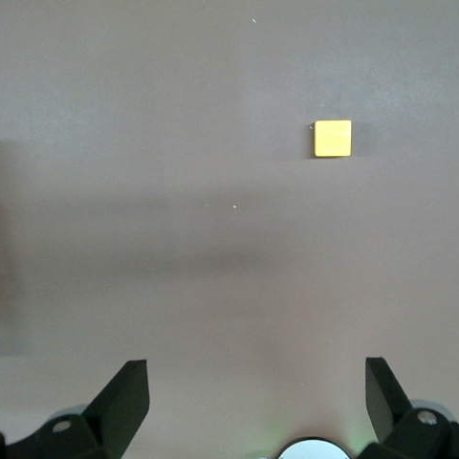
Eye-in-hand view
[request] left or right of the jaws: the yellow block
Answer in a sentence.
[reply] With the gripper as reference, the yellow block sits to the right.
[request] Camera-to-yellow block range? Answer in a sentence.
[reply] From where the picture was taken, the yellow block is about 20.7 inches away.
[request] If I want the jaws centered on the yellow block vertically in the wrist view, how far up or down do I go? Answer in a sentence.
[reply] For the arm to point straight at the yellow block, its up/down shift in the gripper's own frame is 6.1 inches up.
